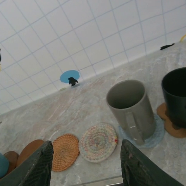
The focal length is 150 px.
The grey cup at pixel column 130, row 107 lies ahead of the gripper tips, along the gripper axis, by 16 cm.
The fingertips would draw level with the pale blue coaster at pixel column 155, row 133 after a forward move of 19 cm.
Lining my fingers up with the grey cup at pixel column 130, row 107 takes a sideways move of 8 cm to the right.
